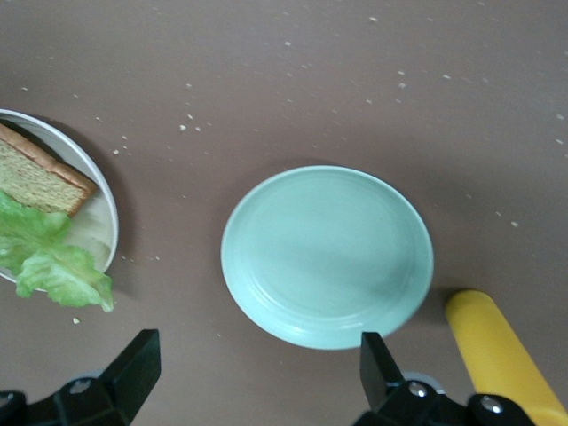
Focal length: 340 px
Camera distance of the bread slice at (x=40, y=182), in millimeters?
330 millimetres
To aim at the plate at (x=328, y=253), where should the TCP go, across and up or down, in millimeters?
Right 55 millimetres, up 0 millimetres
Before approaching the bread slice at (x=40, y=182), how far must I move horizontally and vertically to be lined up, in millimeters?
Left 227 millimetres, up 71 millimetres
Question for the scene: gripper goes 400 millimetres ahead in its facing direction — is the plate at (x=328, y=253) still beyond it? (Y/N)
N
